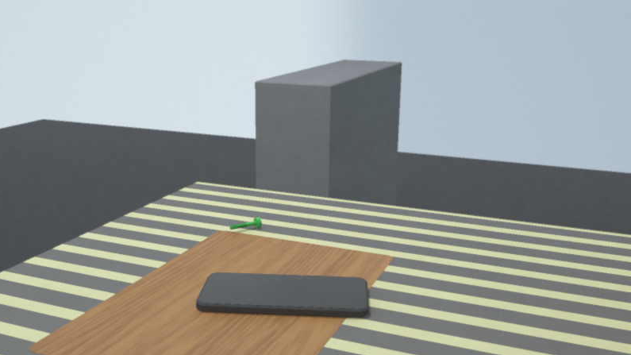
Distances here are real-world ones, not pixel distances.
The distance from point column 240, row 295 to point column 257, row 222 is 0.203 m.
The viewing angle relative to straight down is 75°.
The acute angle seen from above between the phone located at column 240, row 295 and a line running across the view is 3°.
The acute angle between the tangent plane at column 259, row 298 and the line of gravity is 90°.
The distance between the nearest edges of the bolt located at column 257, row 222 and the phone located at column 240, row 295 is 0.133 m.
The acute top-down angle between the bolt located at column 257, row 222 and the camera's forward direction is 56°.
